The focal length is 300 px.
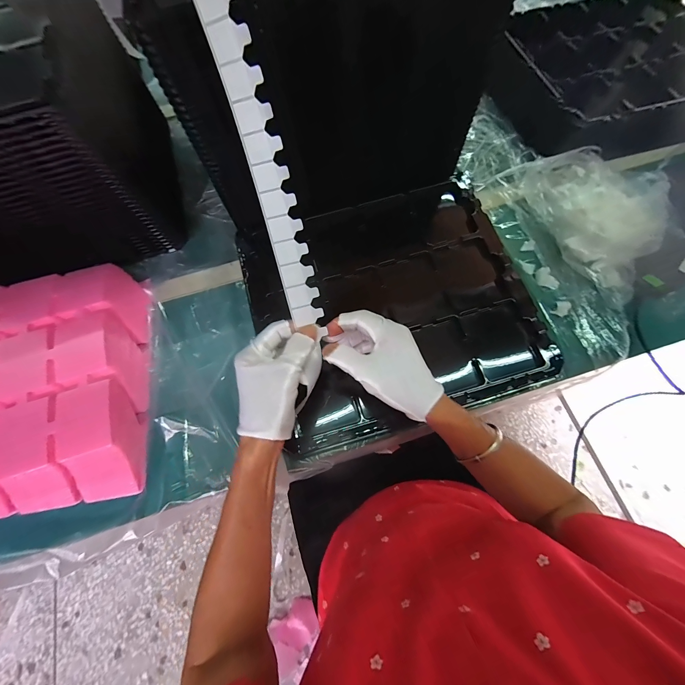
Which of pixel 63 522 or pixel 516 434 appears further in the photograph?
pixel 516 434

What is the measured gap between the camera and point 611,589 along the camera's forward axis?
20.6 centimetres

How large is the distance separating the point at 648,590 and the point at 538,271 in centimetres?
40.1

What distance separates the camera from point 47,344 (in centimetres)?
42.2

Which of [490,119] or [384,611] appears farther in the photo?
[490,119]

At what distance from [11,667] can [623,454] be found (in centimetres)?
210.6

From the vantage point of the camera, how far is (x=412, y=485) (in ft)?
1.536

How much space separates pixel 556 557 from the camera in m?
0.228

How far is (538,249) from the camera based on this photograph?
47.6 centimetres

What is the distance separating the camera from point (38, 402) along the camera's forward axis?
0.401 m

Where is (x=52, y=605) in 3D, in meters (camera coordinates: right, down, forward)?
(-0.924, 0.839, 0.950)

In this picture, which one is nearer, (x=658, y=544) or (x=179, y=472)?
(x=658, y=544)

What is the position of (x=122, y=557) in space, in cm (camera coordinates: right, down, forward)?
(-73.2, 71.8, 99.3)

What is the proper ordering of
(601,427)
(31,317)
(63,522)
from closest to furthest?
1. (63,522)
2. (31,317)
3. (601,427)

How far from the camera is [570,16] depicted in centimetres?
54.7

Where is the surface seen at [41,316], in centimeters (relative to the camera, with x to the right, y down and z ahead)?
(-44.6, -3.8, 44.2)

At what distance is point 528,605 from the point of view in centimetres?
20.5

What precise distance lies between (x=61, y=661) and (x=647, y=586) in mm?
1501

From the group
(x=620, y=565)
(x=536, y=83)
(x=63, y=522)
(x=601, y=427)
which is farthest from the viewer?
(x=601, y=427)

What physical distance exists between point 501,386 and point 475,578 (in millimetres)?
211

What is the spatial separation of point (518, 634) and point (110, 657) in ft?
4.337

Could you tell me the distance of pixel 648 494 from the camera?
3.443 feet

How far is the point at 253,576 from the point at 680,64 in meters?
0.925
